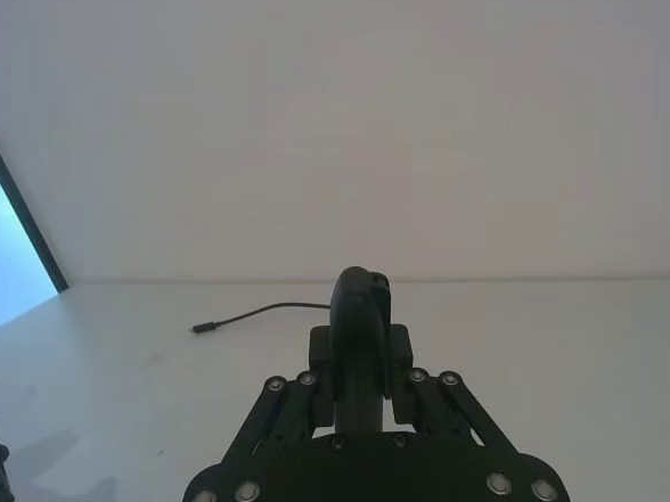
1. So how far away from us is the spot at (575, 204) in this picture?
54.1 cm
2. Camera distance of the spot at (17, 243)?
86.9 cm
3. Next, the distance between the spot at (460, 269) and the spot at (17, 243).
82.9 cm
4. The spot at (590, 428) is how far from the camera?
35.3 cm
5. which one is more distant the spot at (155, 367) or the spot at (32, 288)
the spot at (32, 288)
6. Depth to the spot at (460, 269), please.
62.9 cm
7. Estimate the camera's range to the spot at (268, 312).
63.6 cm
